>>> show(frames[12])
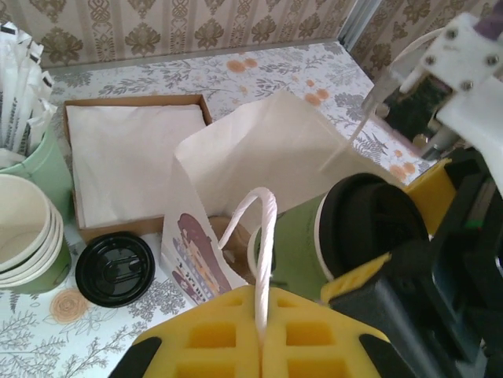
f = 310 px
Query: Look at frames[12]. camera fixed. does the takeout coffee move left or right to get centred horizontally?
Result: Left.
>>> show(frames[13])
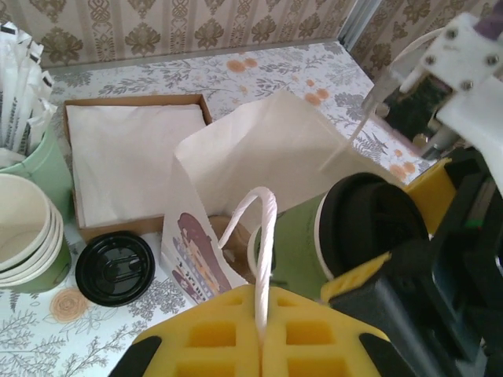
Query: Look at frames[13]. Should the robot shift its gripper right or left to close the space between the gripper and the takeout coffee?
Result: Right.
